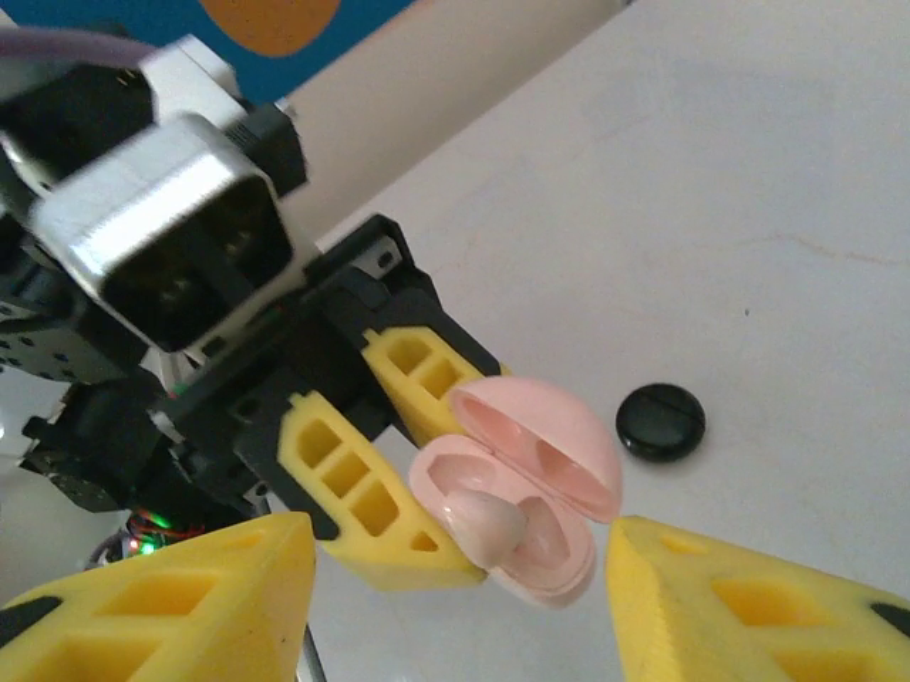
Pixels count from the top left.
[request] How far does the camera sit from the pale pink earbud? Answer in cm.
[reply] 11.0cm
[request] whats the distance gripper tips -> the black round disc
Answer in cm.
[reply] 25.2cm
[request] Estimate how far the pale pink earbud sits to the left or right of the gripper tips. Answer in cm.
[reply] right 0.6cm
